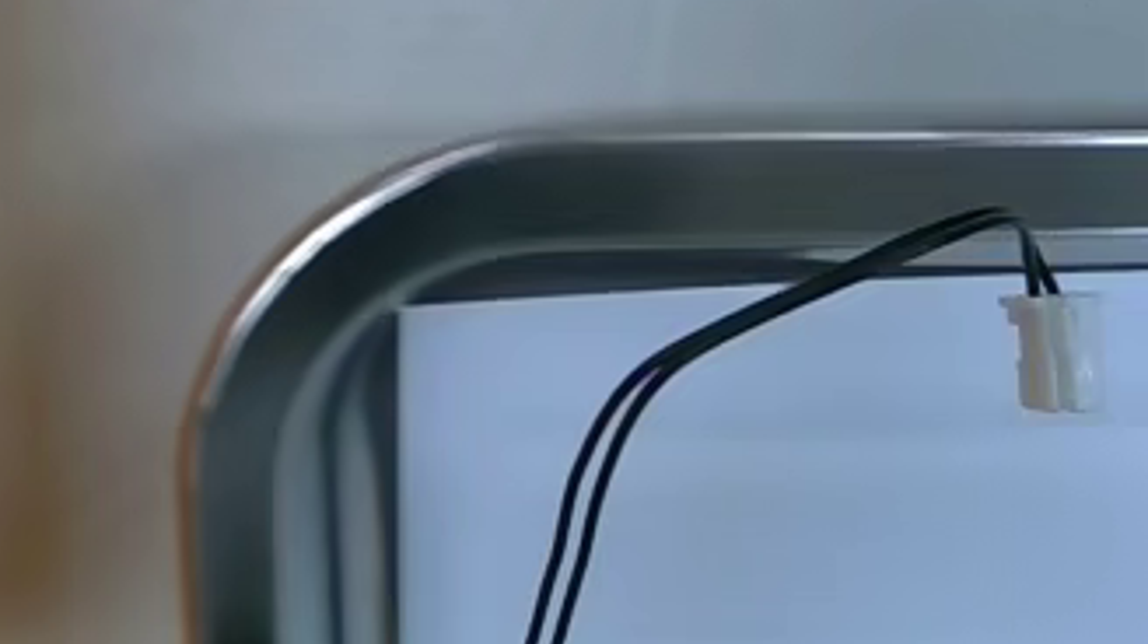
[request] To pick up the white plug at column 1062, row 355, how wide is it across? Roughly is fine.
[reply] About 1 centimeter.
